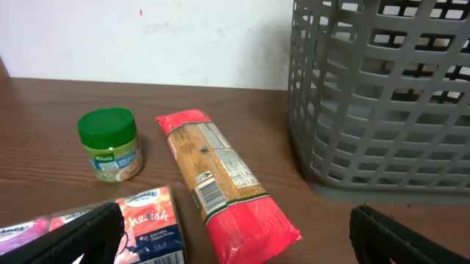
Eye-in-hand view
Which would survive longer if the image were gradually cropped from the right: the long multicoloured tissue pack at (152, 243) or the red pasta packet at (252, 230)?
the long multicoloured tissue pack
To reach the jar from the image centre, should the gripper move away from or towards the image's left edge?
towards
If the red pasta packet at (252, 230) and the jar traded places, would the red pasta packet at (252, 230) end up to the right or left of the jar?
left
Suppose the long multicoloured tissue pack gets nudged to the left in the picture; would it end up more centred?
no
